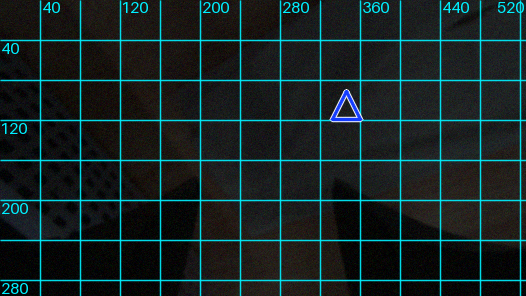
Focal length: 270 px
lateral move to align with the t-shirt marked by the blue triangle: 60 mm to the right.
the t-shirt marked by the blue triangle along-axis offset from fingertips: 75 mm.
